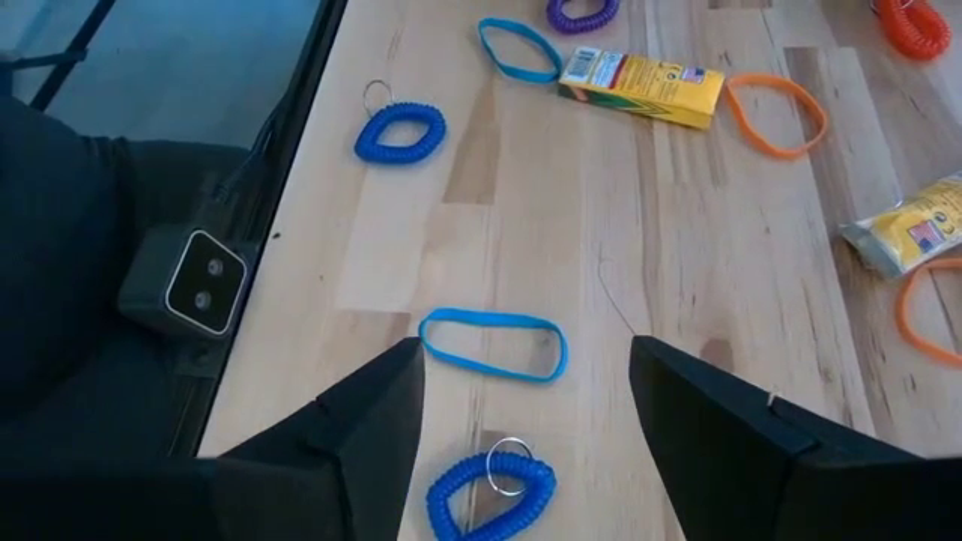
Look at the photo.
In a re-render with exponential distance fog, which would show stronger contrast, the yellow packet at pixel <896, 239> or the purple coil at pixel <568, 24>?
the yellow packet
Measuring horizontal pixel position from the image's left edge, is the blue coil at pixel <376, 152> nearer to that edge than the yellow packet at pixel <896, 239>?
yes
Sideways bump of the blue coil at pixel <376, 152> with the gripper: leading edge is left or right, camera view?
left
